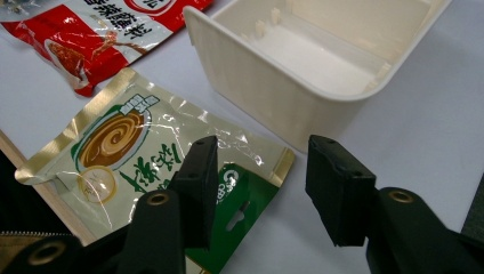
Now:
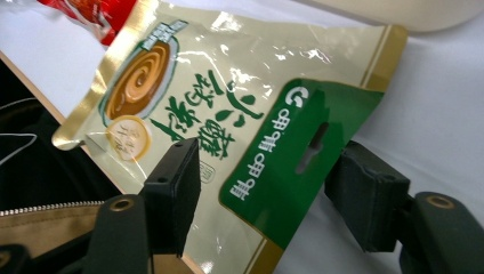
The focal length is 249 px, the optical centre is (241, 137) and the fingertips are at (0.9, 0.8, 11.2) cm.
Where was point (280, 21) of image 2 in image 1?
[226, 119]
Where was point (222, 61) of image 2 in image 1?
[183, 138]
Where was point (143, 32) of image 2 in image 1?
[119, 96]
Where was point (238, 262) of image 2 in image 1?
out of view
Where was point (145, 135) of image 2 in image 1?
[113, 183]
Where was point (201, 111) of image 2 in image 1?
[162, 172]
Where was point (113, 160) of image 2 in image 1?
[77, 200]
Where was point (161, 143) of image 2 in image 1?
[126, 192]
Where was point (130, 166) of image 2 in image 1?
[96, 207]
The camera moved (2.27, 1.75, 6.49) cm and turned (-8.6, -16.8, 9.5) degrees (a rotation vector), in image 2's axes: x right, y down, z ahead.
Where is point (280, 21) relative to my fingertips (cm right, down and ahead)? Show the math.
Same point in image 1: (226, 119)
Lens distortion: small
Without the rotation = (226, 119) rotated by (8.6, 16.8, -9.5) degrees = (294, 76)
Parallax in y = 76 - 21 = 55 px
Pixels from centre = 76 - 137 = -61 px
Depth = (focal length · move down - pixels from centre · move ahead) / parallax = (249 · 1.75 - (-61) · 6.49) / 55 = (435.75 - (-395.89)) / 55 = 831.64 / 55 = 15.1 cm
Right of the camera = (x - centre x) · depth / focal length = (280 - 241) · 15.1 / 249 = 2.4 cm
Down from the camera = (y - centre y) · depth / focal length = (21 - 137) · 15.1 / 249 = -7.0 cm
From the fingertips = (right, down, depth) - fingertips = (2.4, -7.0, 15.1) - (0.9, 0.8, 11.2) = (1.5, -7.8, 3.9) cm
Between the fingers? no
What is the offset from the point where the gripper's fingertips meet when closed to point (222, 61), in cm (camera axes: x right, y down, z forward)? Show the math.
Same point in image 1: (183, 138)
Lens distortion: small
Without the rotation = (183, 138) rotated by (8.6, 16.8, -9.5) degrees = (255, 104)
Parallax in y = 104 - 61 = 43 px
Pixels from centre = 104 - 137 = -33 px
Depth = (focal length · move down - pixels from centre · move ahead) / parallax = (249 · 1.75 - (-33) · 6.49) / 43 = (435.75 - (-214.17)) / 43 = 649.92 / 43 = 15.1 cm
Right of the camera = (x - centre x) · depth / focal length = (222 - 241) · 15.1 / 249 = -1.2 cm
Down from the camera = (y - centre y) · depth / focal length = (61 - 137) · 15.1 / 249 = -4.6 cm
From the fingertips = (right, down, depth) - fingertips = (-1.2, -4.6, 15.1) - (0.9, 0.8, 11.2) = (-2.1, -5.4, 3.9) cm
Between the fingers? no
